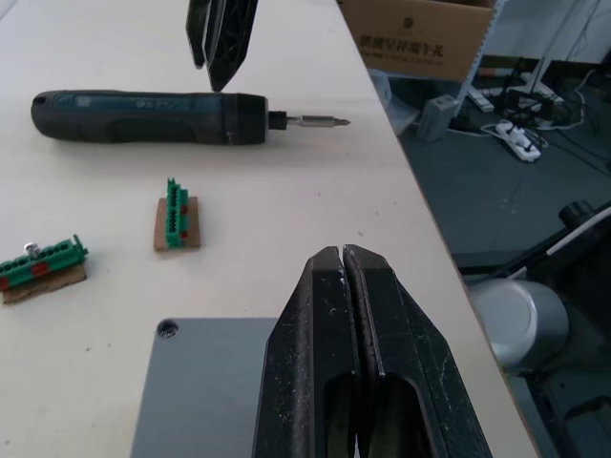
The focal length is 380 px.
Is pixel x=218, y=132 nearer to the camera than the lid near x=205, y=391, or the other way round? Answer in JSON. -> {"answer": "lid near x=205, y=391"}
Nearer to camera: pixel x=69, y=162, or pixel x=176, y=432? Answer in JSON. -> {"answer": "pixel x=176, y=432"}
I want to know how far pixel x=355, y=52 is from the camera. Use centimeters. A rough figure will do. Answer in JSON. -> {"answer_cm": 44}
Depth of pixel x=317, y=193 from the viewer (centimeters)? A rough figure will do. Answer in JSON. -> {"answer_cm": 28}
Need depth of pixel x=201, y=322 from the camera. Use centimeters. A rough figure will do. Answer in JSON. -> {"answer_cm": 15}
What is the distance between the camera and pixel x=204, y=114 (centimeters)? A rough figure will do. Answer in JSON. -> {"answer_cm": 29}
